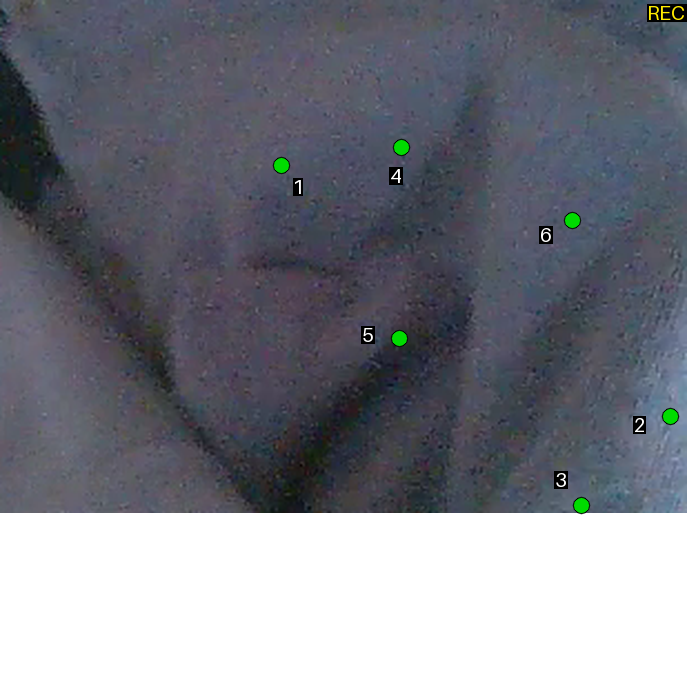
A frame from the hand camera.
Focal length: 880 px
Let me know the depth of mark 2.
about 0.098 m

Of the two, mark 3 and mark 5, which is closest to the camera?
mark 3

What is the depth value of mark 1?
about 0.160 m

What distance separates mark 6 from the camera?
about 0.118 m

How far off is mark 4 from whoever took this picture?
about 0.152 m

